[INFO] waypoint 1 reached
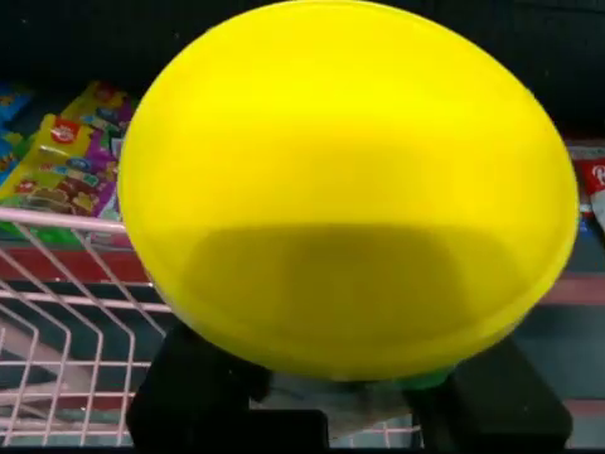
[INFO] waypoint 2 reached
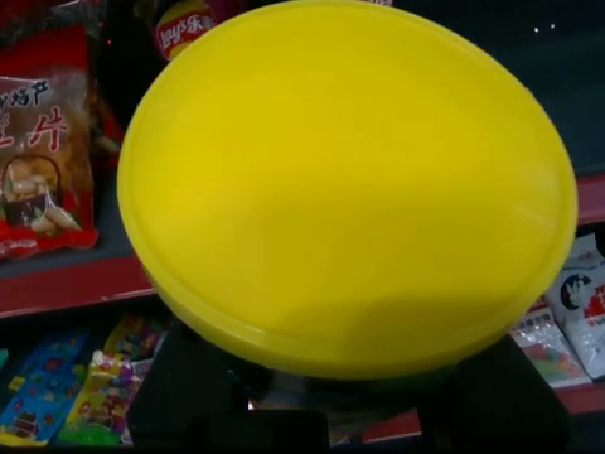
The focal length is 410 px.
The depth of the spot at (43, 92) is 17.5 inches.
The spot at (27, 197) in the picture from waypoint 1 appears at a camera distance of 17.6 inches.
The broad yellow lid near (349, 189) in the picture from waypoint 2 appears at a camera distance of 2.7 inches.
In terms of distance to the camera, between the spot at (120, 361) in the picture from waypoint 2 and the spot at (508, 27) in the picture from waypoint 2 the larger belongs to the spot at (120, 361) in the picture from waypoint 2.
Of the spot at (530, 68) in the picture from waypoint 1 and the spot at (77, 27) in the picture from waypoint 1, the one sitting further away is the spot at (530, 68) in the picture from waypoint 1.
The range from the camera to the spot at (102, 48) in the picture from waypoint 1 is 20.8 inches.
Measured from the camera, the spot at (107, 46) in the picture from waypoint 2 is 21.4 inches away.
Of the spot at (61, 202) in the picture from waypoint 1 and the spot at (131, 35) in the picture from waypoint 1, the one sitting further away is the spot at (131, 35) in the picture from waypoint 1.
